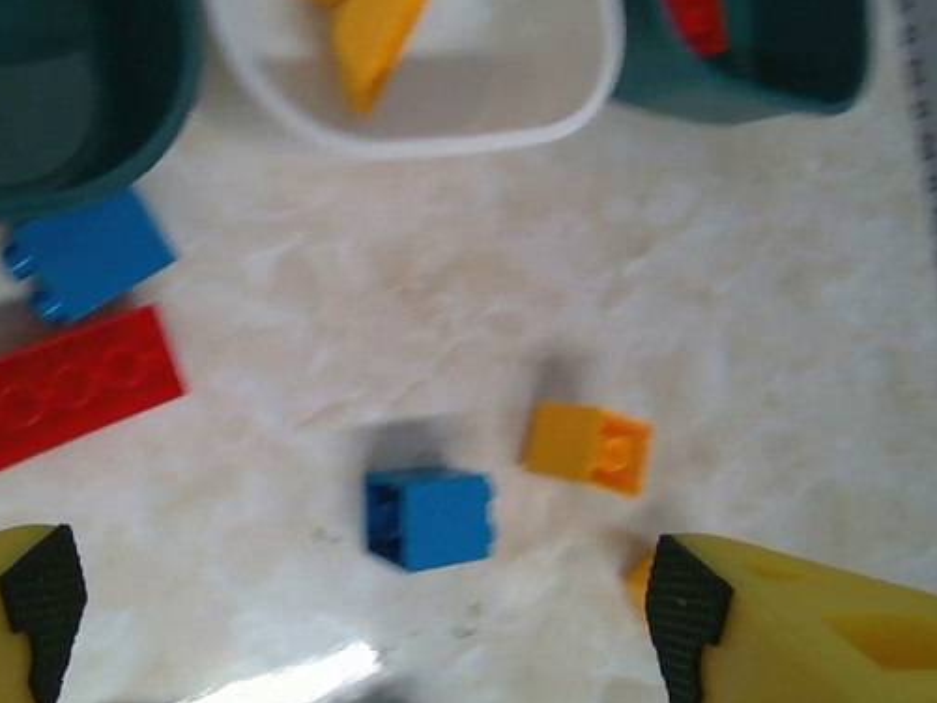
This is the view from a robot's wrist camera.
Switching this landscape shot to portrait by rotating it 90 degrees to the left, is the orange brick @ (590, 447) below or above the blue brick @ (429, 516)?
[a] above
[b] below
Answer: [a] above
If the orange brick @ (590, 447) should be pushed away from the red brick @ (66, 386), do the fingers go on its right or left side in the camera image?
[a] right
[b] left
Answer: [b] left
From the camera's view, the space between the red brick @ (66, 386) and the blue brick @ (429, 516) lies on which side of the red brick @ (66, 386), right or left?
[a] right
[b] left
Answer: [a] right
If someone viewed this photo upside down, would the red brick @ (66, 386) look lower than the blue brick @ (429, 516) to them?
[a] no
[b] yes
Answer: [b] yes
